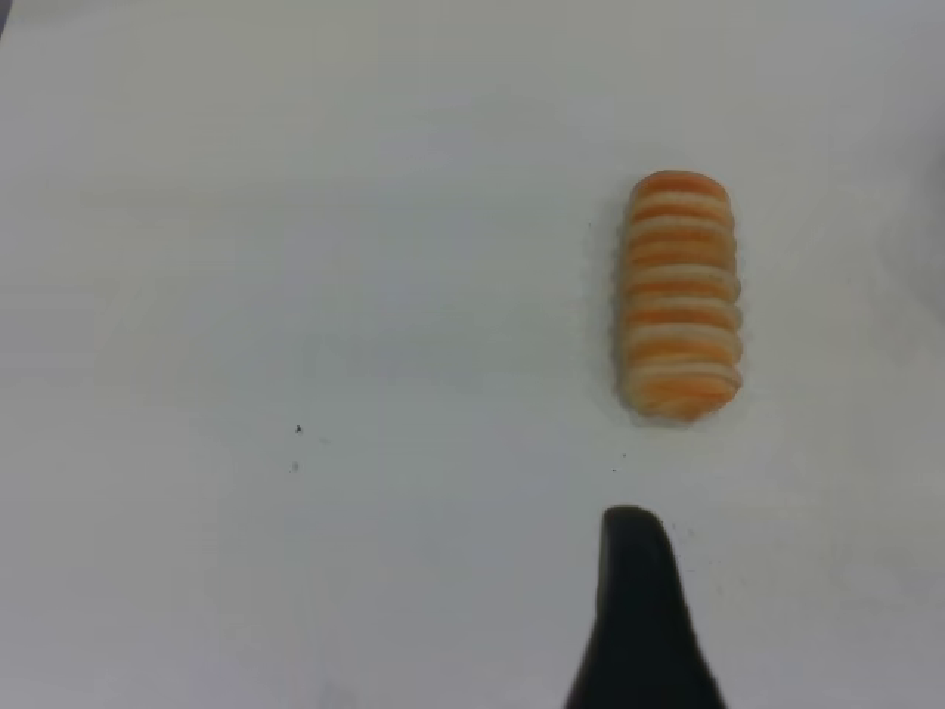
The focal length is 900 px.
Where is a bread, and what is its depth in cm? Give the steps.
Position in the image: (679, 296)
Edge pixels: (616, 296), (739, 296)
Size in pixels = 739 - 616 = 123 px
Actual size ≈ 6.4 cm
Distance from the camera = focal length × actual size / size in pixels = 900 × 6.4 / 123 = 46.8 cm
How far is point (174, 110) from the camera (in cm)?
54.5
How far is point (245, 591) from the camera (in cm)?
43.1
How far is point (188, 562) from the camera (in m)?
0.435
